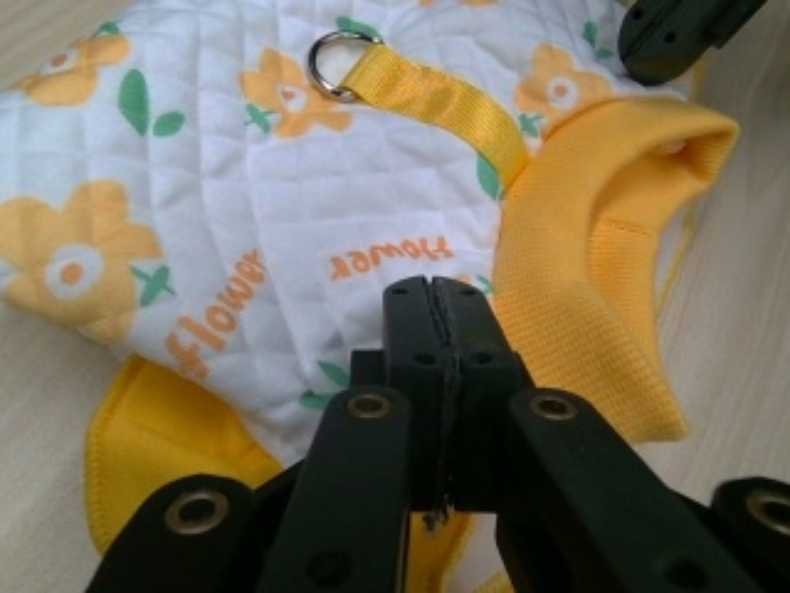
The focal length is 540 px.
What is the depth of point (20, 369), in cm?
12.5
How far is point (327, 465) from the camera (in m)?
0.06
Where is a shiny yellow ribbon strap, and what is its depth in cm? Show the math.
Location: (398, 85)
Endpoints: (361, 59), (526, 158)
Size in the image = √((526 - 361)² + (158 - 59)²) = 192 px
Physical size ≈ 4.7 cm
Depth = focal length × physical size / size in the image = 540 × 4.7 / 192 = 13.2 cm
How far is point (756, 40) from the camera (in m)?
0.24
